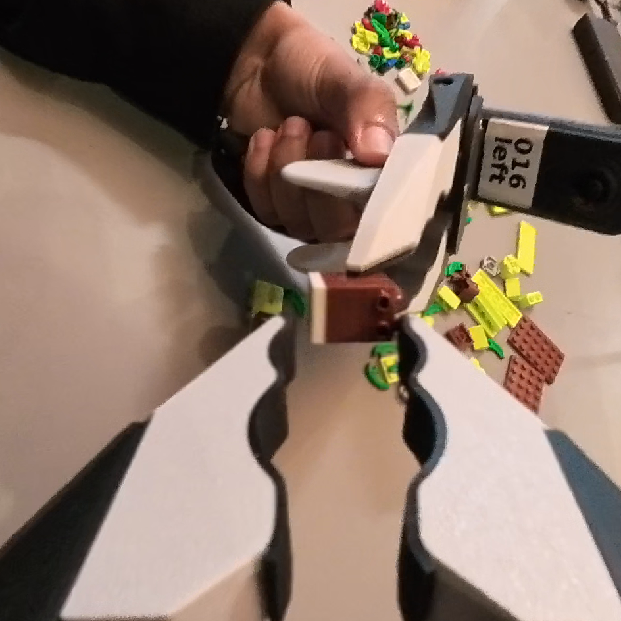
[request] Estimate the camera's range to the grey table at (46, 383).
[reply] 240 millimeters
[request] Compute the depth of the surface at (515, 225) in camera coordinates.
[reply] 434 millimeters
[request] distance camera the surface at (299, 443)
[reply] 276 millimeters
